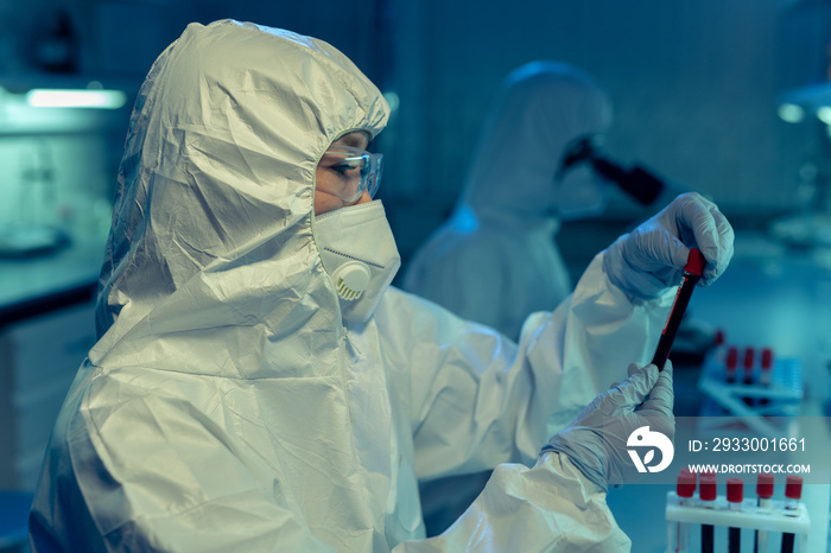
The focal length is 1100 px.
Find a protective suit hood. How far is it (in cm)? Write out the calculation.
Location: (229, 202)
Edge pixels: (183, 369), (276, 31)
Size in the image = √((276 - 183)² + (369 - 31)²) = 351 px
True size ≈ 31.9 cm
Depth = focal length × true size / size in the image = 1100 × 31.9 / 351 = 100.0 cm
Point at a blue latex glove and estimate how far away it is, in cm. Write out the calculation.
Location: (619, 425)
Edge pixels: (577, 466), (671, 374)
Size in the image = √((671 - 577)² + (466 - 374)²) = 132 px
True size ≈ 12.0 cm
Depth = focal length × true size / size in the image = 1100 × 12.0 / 132 = 100.0 cm
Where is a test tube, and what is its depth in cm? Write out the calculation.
Location: (679, 306)
Edge pixels: (658, 369), (699, 250)
Size in the image = √((699 - 658)² + (369 - 250)²) = 126 px
True size ≈ 11.9 cm
Depth = focal length × true size / size in the image = 1100 × 11.9 / 126 = 103.9 cm
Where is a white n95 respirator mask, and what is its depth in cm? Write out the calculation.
Location: (357, 256)
Edge pixels: (353, 205), (365, 322)
Size in the image = √((365 - 353)² + (322 - 205)²) = 118 px
True size ≈ 11.5 cm
Depth = focal length × true size / size in the image = 1100 × 11.5 / 118 = 107.2 cm
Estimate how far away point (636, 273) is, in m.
1.158
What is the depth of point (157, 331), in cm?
97.8
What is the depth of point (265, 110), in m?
0.999
